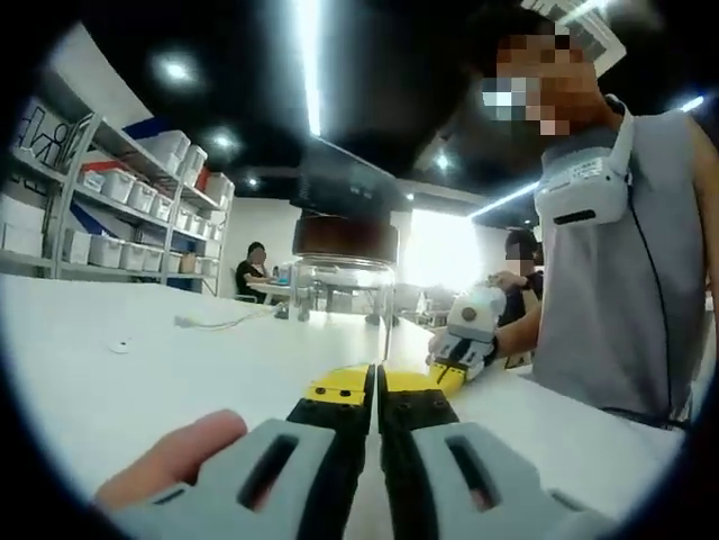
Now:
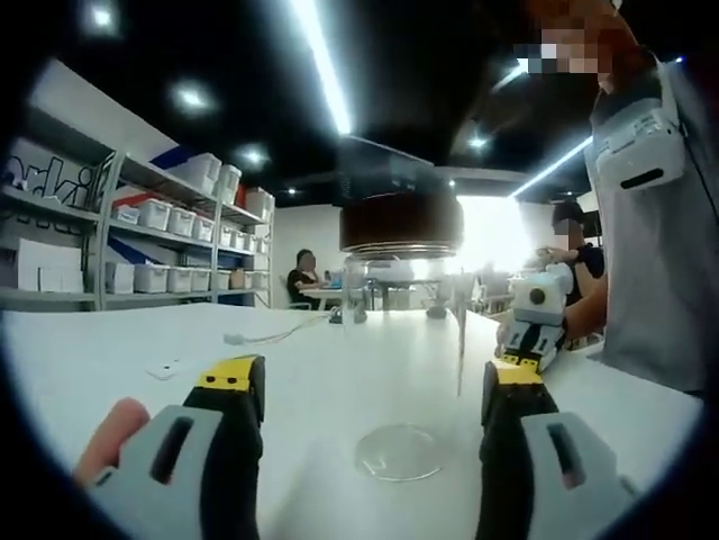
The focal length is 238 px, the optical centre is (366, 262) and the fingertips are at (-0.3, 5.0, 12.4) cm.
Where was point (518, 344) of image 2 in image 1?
[447, 355]
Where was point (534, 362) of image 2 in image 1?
[460, 371]
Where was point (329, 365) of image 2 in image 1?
[272, 356]
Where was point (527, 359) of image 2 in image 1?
[454, 368]
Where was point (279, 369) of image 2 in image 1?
[221, 357]
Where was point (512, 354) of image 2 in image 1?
[441, 363]
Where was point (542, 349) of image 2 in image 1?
[469, 361]
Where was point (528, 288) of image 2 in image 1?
[462, 306]
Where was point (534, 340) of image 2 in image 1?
[463, 352]
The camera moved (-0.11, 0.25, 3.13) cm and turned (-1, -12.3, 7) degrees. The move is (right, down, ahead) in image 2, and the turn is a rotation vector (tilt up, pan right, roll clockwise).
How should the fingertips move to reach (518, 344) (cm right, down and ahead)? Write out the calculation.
Same point in image 1: (447, 355)
Lens distortion: too large to triangulate
Estimated depth ≈ 24.8 cm
Right of the camera ≈ 19.7 cm
Down from the camera ≈ 10.6 cm
From the fingertips = (right, down, depth) − fingertips = (19.7, 10.6, 24.8) − (-0.3, 5.0, 12.4) = (20.0, 5.6, 12.4) cm
Between the fingers? no
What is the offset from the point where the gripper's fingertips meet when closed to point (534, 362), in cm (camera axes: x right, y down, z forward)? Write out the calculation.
Same point in image 1: (460, 371)
Lens distortion: too large to triangulate
Estimated depth ≈ 21.0 cm
Right of the camera ≈ 19.8 cm
Down from the camera ≈ 11.8 cm
From the fingertips = (right, down, depth) − fingertips = (19.8, 11.8, 21.0) − (-0.3, 5.0, 12.4) = (20.1, 6.8, 8.6) cm
Between the fingers? no
